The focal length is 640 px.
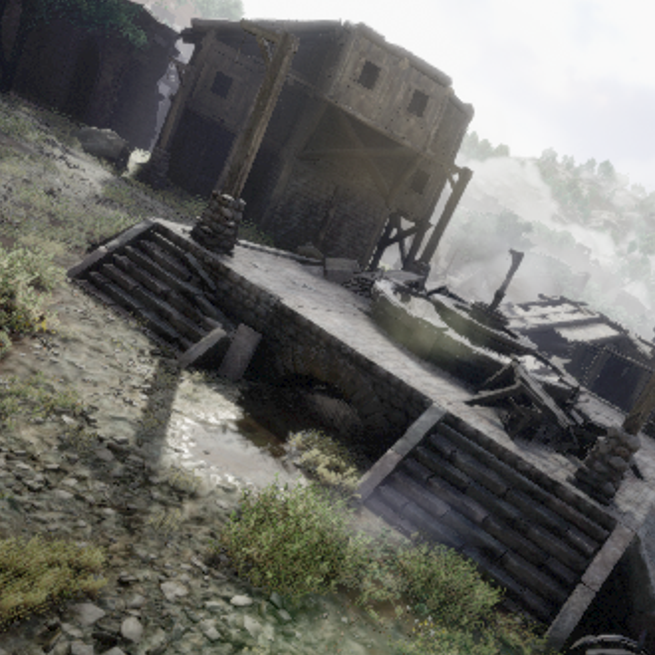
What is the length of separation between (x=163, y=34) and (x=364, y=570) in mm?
38122

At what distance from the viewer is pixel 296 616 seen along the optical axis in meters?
6.77

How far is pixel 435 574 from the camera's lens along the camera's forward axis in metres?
8.69

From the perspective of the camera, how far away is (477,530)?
372 inches

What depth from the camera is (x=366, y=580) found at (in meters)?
7.64

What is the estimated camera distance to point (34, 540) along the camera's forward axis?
6.13 meters

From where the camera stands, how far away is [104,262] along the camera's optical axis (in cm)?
1455

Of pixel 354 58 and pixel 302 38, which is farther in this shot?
pixel 302 38

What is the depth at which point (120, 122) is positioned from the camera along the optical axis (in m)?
41.2

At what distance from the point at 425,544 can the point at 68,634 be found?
17.5 ft

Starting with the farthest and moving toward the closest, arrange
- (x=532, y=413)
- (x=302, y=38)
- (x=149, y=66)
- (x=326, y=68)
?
(x=149, y=66), (x=302, y=38), (x=326, y=68), (x=532, y=413)

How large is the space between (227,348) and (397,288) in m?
6.72

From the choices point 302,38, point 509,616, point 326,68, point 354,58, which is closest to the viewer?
point 509,616

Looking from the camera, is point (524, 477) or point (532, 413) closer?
point (524, 477)

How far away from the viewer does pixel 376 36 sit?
89.0 ft

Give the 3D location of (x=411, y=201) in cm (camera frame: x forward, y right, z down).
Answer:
(3175, 433, -598)

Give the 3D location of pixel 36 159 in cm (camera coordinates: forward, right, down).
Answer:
(2323, -922, -524)

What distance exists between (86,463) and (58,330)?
153 inches

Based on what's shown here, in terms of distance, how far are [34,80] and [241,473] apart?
3628 cm

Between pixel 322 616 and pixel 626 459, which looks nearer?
pixel 322 616

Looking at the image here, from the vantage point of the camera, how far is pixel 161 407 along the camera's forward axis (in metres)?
10.3

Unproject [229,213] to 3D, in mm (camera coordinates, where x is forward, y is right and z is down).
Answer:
(15066, -2055, -2431)

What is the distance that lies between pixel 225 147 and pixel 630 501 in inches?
1204
